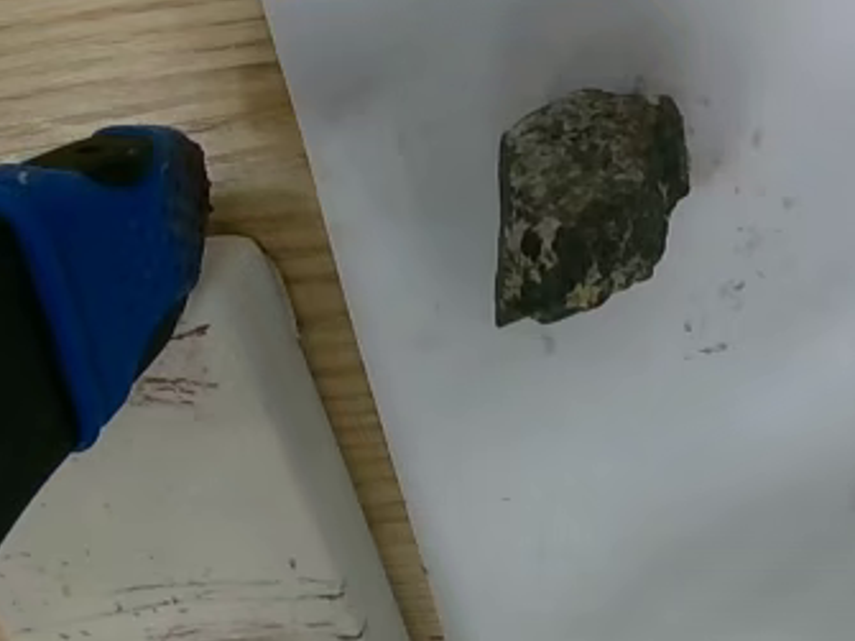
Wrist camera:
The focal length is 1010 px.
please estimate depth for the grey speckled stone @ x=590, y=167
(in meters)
About 0.107 meters
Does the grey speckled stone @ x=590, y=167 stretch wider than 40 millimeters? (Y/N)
N
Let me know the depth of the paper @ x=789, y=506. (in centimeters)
About 14.6 centimeters
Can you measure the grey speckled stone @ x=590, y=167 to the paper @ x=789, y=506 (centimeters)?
About 7.0 centimeters
